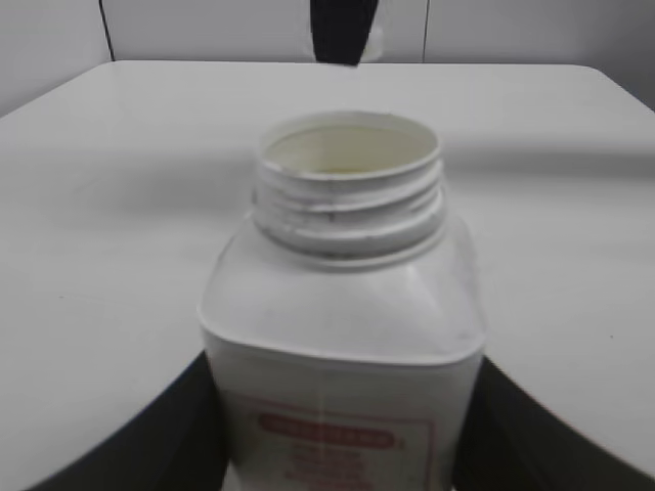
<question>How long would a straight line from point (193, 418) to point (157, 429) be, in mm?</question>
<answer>6 mm</answer>
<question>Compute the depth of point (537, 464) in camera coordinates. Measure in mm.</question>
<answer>71 mm</answer>
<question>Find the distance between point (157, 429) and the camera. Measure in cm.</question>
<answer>8.1 cm</answer>
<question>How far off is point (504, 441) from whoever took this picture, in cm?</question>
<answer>7.8 cm</answer>
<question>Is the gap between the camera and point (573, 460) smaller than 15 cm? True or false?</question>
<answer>true</answer>
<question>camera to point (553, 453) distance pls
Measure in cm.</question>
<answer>7.3 cm</answer>
